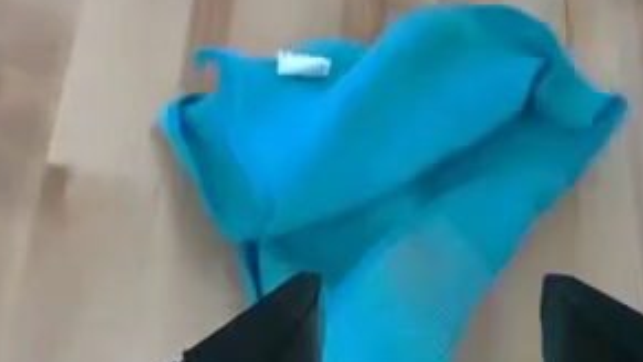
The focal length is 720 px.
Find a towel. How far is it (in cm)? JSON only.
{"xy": [418, 305], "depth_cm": 27.0}
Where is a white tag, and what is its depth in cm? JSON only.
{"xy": [303, 62], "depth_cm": 31.1}
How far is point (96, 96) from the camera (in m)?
0.288
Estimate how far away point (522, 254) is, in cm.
36.3
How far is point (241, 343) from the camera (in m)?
0.080
